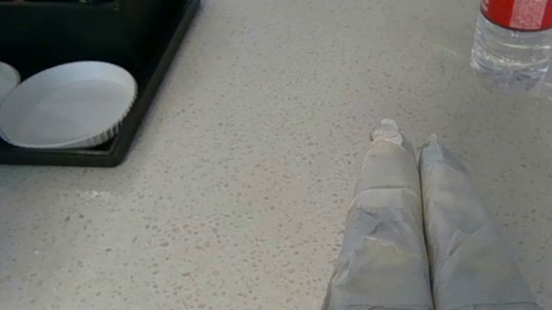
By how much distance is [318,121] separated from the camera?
42.5 cm

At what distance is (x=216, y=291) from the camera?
330 mm

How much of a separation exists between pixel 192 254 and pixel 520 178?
0.233 meters

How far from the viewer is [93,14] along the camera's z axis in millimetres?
463

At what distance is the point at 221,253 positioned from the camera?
13.77 inches

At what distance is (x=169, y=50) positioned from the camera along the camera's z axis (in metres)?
0.505

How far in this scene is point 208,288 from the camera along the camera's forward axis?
0.332 metres

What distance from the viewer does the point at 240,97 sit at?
458mm

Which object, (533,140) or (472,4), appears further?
(472,4)

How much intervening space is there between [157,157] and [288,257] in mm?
140

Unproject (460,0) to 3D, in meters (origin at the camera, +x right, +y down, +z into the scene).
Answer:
(0.186, -0.157, 0.520)

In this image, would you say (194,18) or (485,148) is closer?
(485,148)

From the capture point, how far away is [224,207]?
37.6 centimetres

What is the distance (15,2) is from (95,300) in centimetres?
26.5

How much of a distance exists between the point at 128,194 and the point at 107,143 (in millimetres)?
55

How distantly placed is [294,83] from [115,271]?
0.210 meters

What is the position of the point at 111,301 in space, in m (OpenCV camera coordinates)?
(-0.099, 0.090, 0.336)

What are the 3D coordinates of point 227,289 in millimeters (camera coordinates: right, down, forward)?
(-29, 83, 330)

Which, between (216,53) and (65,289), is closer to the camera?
(65,289)

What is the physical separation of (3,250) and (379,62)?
31.8 centimetres

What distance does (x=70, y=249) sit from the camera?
36.8 centimetres
